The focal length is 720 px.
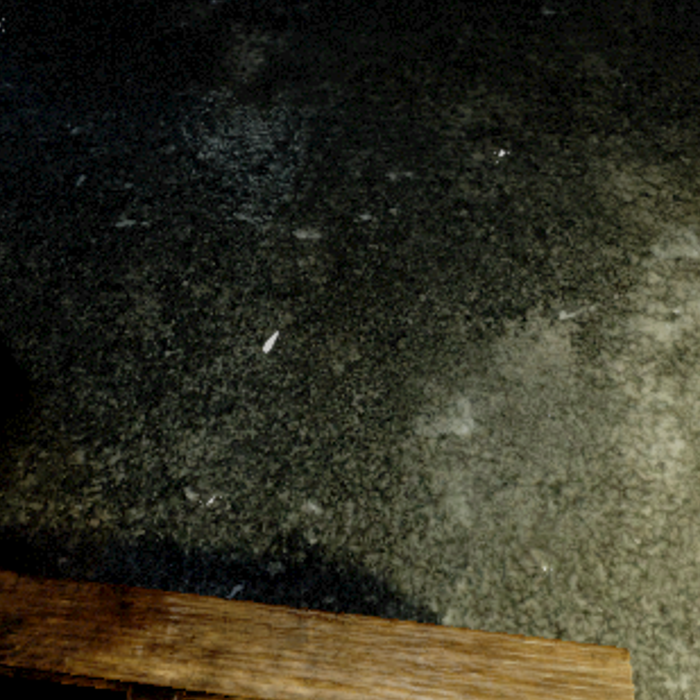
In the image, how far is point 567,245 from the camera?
383cm

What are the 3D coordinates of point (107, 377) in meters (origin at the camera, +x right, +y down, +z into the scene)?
(-1.12, 0.11, 3.36)

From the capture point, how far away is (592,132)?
428 cm

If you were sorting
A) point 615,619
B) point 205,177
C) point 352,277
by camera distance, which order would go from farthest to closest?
point 205,177
point 352,277
point 615,619

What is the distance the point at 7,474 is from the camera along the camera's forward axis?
10.2ft

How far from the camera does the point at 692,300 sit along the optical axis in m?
3.69

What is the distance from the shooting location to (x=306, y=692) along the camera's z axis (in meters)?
1.57

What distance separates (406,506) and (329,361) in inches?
29.3

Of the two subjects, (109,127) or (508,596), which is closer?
(508,596)

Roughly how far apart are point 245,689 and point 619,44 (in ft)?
15.3

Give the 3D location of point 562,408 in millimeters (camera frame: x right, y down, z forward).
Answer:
(951, 240, 3362)

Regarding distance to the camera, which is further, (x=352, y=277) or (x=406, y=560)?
(x=352, y=277)

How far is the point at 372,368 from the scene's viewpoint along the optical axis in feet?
11.3

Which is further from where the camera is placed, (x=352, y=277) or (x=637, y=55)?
(x=637, y=55)

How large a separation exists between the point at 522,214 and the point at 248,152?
5.26 feet

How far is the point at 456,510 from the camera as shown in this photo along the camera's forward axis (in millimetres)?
3116

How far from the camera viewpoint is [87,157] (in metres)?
4.05

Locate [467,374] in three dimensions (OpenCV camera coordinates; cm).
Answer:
(54, 9, 343)

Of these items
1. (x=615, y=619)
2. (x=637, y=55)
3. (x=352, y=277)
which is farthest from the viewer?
(x=637, y=55)

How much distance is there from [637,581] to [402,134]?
2617 mm

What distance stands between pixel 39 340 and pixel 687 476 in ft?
9.75

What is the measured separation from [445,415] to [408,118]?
6.43 ft

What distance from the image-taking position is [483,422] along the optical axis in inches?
130
